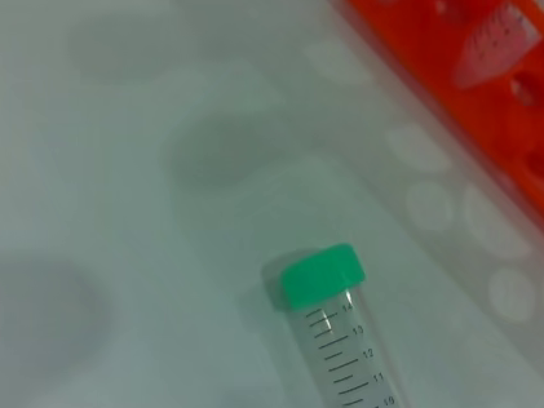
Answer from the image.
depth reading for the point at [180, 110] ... 0.212 m.
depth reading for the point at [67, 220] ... 0.191 m.
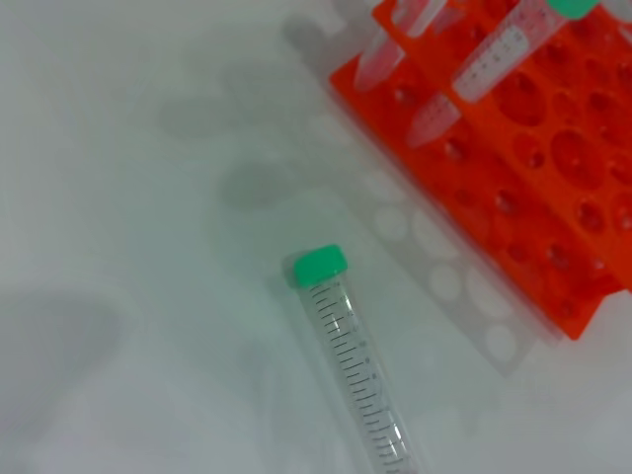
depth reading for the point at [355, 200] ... 0.267 m.
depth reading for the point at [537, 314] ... 0.284 m.
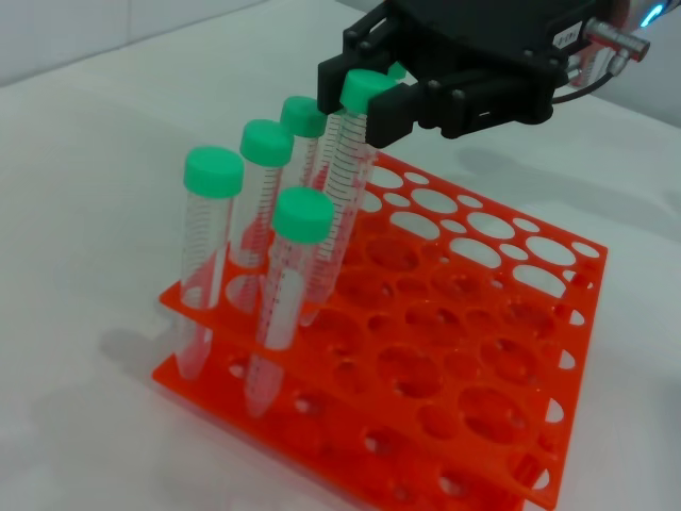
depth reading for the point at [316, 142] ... 0.296 m.
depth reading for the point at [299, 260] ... 0.231 m.
